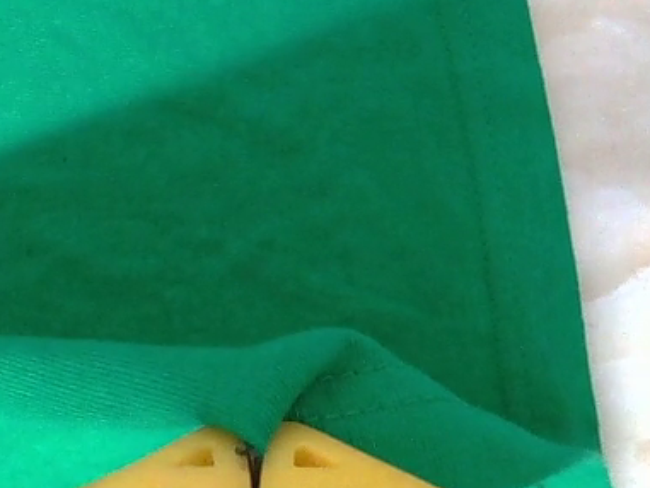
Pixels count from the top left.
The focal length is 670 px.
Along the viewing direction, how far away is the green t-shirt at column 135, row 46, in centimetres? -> 18.1 centimetres
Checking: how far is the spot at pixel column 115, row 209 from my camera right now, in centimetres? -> 18.3 centimetres
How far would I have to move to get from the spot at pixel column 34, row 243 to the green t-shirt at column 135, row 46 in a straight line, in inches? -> 2.5 inches
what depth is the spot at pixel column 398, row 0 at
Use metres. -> 0.167 metres
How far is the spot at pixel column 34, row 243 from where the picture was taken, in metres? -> 0.187 metres
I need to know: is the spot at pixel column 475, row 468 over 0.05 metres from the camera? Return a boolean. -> true
